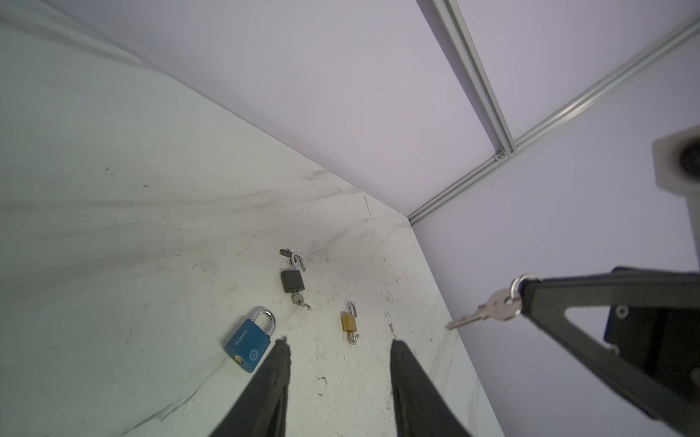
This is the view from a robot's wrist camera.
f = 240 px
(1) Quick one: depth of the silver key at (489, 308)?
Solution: Approx. 0.132 m
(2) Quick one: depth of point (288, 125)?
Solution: Approx. 0.554 m
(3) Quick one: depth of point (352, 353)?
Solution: Approx. 0.376 m
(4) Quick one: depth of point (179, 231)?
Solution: Approx. 0.284 m
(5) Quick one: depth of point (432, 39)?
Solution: Approx. 0.486 m
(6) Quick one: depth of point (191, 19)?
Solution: Approx. 0.385 m
